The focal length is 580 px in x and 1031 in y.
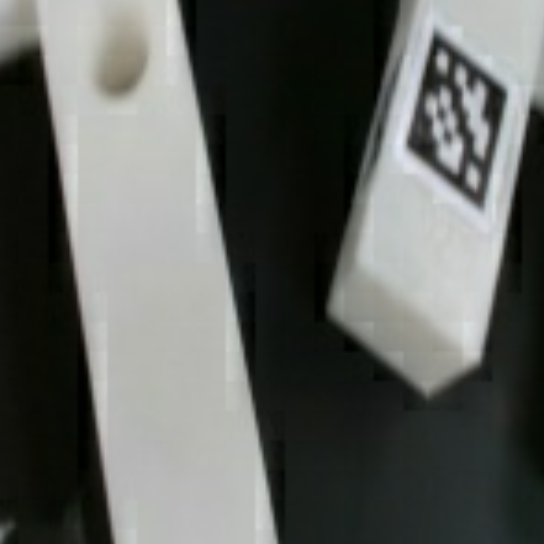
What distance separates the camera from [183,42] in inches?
5.31

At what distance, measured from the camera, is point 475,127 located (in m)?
0.140

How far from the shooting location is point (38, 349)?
148 mm

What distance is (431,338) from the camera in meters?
0.135

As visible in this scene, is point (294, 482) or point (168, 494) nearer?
point (168, 494)

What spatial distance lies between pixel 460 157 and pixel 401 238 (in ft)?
0.068

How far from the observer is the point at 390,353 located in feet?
0.490

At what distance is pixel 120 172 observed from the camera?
0.128m

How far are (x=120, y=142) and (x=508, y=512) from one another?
0.108 meters

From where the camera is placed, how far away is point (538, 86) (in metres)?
0.172

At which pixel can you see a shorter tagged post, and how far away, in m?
[457, 127], 0.140 m

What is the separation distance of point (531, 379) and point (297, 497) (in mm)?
65

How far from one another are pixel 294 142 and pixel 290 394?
4.0cm

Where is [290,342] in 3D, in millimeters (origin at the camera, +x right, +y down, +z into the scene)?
(5, 10, 153)

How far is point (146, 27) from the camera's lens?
0.135 meters

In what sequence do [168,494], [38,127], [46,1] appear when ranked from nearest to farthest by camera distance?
[168,494] < [46,1] < [38,127]

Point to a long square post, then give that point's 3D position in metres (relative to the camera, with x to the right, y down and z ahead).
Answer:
[149,294], at (-0.025, 0.003, 0.122)

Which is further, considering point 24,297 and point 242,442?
point 24,297

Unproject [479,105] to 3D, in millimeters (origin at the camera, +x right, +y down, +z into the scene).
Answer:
(51, -23, 141)
